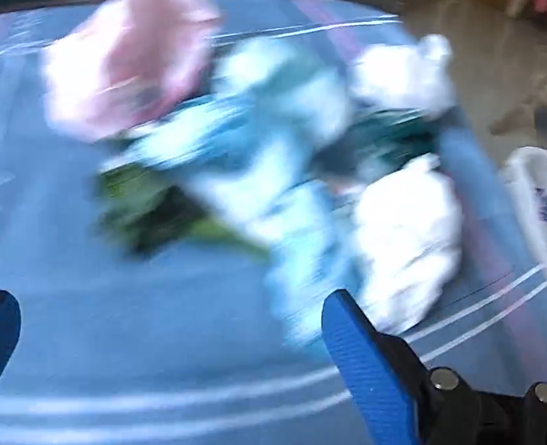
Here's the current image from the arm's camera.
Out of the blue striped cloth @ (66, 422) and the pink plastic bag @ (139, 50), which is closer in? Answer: the blue striped cloth
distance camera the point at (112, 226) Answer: about 19.3 cm
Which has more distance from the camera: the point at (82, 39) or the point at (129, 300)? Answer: the point at (82, 39)
